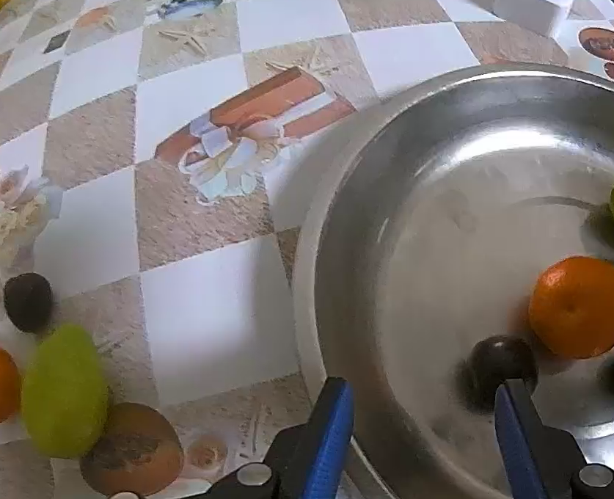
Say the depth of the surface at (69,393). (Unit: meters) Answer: 0.147
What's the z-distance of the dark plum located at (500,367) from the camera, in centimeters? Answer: 14.3
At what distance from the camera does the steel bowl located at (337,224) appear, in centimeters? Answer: 16.6
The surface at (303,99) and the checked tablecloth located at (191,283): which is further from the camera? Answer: surface at (303,99)
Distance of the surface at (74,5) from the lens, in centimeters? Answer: 31.0
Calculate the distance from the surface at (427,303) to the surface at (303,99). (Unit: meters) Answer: 0.124
